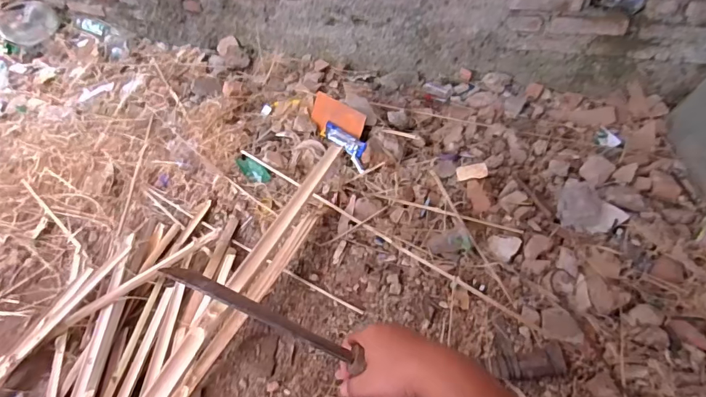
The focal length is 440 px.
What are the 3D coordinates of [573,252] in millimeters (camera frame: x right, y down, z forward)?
(507, 124, 1004)

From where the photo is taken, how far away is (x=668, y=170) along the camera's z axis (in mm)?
1214

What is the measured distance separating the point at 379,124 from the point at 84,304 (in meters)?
0.860

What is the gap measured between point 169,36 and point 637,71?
5.495 ft

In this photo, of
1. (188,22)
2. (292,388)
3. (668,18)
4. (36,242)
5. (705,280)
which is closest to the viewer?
(292,388)

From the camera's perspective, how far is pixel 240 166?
1201 mm

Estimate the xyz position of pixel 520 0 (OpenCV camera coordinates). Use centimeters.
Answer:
(50.8, -59.7, 132.2)

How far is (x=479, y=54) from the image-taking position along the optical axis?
1.448 m

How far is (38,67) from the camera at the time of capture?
165.3 cm

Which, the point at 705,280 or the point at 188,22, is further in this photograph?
the point at 188,22

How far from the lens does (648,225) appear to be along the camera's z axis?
41.59 inches

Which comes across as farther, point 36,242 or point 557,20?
point 557,20

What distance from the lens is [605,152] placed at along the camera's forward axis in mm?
1271

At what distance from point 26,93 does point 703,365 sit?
205.4cm

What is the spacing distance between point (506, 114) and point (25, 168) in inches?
56.18

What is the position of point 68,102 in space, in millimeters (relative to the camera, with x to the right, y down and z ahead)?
(-970, -329, 1492)

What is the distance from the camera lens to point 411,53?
1501 mm

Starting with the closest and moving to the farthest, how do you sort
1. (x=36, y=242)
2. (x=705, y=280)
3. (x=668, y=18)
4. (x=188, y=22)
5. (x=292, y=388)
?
1. (x=292, y=388)
2. (x=705, y=280)
3. (x=36, y=242)
4. (x=668, y=18)
5. (x=188, y=22)

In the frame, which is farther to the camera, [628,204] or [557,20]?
[557,20]

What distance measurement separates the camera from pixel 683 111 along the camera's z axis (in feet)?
4.127

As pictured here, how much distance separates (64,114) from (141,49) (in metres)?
0.449

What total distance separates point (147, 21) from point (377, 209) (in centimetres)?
128.4

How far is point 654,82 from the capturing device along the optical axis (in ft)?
4.490
